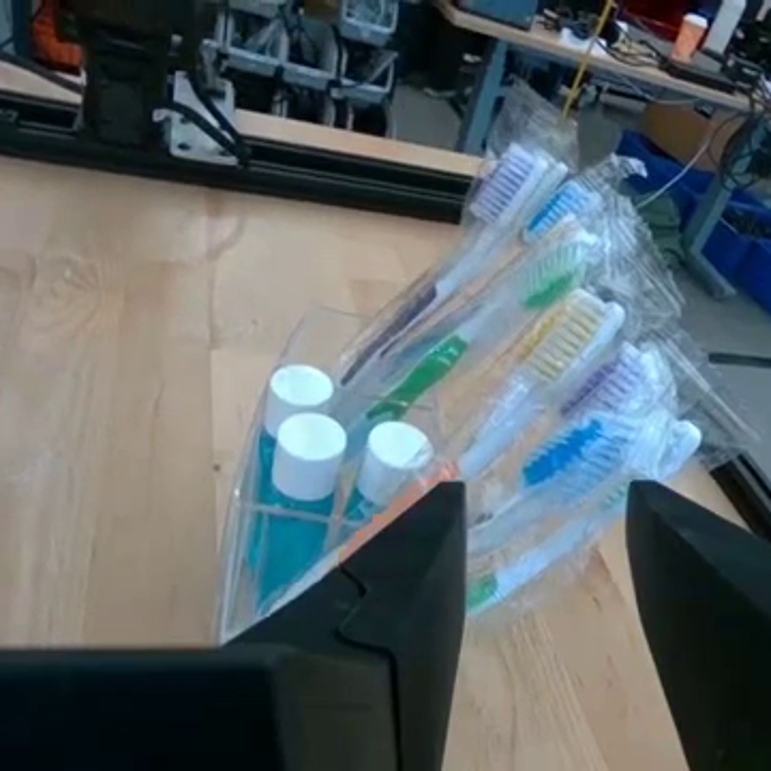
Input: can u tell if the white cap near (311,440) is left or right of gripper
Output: Left
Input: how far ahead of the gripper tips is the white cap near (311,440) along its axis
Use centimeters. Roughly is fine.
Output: About 11 centimeters
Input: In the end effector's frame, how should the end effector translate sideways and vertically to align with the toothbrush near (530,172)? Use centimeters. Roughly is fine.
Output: 1 centimeter to the right, then 4 centimeters up
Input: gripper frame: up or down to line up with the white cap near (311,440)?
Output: Down
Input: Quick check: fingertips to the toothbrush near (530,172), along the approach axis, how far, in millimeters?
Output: About 151 millimeters
